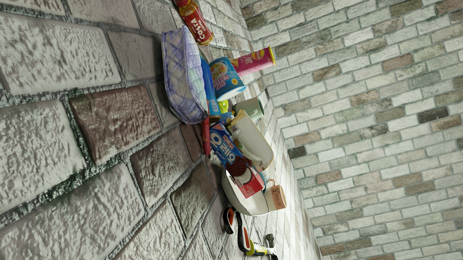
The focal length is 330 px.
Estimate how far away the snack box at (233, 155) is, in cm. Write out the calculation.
Edge pixels: (210, 127), (257, 192)
True span ≈ 20.9 cm
Apparent span = √((257 - 210)² + (192 - 127)²) = 80 px
Distance = focal length · true span / apparent span = 330 · 20.9 / 80 = 86.2 cm
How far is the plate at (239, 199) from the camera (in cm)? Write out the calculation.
Edge pixels: (220, 182), (269, 211)
True span ≈ 16.2 cm
Apparent span = √((269 - 220)² + (211 - 182)²) = 57 px
Distance = focal length · true span / apparent span = 330 · 16.2 / 57 = 93.8 cm
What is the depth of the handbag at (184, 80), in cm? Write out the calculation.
Edge pixels: (177, 28), (191, 124)
True span ≈ 21.6 cm
Apparent span = √((191 - 177)² + (124 - 28)²) = 97 px
Distance = focal length · true span / apparent span = 330 · 21.6 / 97 = 73.5 cm
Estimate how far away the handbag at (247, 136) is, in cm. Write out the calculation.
Edge pixels: (233, 118), (268, 166)
True span ≈ 15.7 cm
Apparent span = √((268 - 233)² + (166 - 118)²) = 59 px
Distance = focal length · true span / apparent span = 330 · 15.7 / 59 = 87.8 cm
